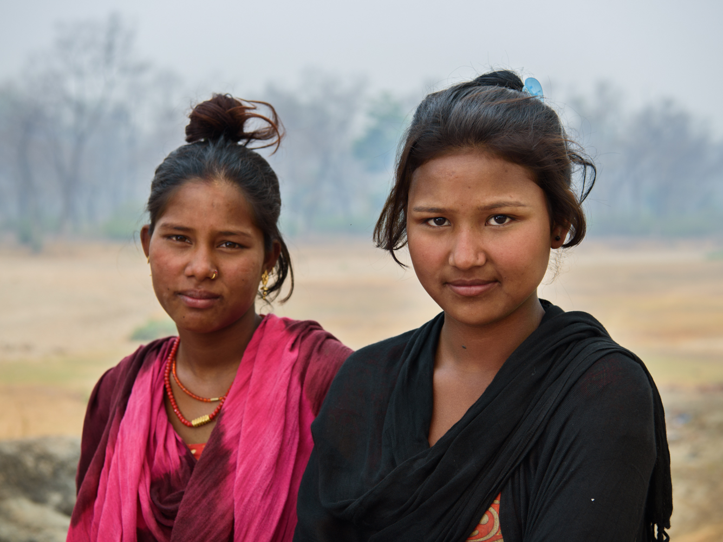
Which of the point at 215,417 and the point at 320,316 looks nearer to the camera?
the point at 215,417

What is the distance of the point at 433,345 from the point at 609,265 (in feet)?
67.5

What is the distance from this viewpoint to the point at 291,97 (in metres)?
26.7

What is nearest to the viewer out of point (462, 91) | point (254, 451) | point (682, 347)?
point (462, 91)

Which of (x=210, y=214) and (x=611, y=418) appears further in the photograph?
(x=210, y=214)

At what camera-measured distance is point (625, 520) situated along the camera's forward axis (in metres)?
1.33

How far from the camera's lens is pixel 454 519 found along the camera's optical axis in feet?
4.85

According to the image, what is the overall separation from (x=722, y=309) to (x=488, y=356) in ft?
50.1

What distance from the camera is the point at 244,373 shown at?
2.26m

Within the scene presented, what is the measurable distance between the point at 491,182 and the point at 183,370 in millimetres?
1387

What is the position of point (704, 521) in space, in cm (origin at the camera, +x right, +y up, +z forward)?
(246, -180, 472)

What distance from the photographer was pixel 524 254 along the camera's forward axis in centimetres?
153

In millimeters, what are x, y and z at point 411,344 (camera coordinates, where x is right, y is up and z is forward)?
(144, -210, 1880)

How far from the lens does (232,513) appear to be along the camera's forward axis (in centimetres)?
206

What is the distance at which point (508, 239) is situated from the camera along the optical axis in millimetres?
1530

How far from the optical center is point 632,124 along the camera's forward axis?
89.4 ft

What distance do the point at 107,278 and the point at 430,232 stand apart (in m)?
17.2

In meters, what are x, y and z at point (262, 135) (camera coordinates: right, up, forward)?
(-0.38, 0.52, 2.51)

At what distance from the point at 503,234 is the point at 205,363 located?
4.16ft

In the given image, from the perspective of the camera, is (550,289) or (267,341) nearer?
(267,341)

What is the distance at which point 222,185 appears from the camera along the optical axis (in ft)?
7.30

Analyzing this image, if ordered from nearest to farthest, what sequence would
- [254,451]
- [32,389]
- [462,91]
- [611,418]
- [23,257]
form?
[611,418] < [462,91] < [254,451] < [32,389] < [23,257]

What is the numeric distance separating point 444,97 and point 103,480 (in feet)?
5.46
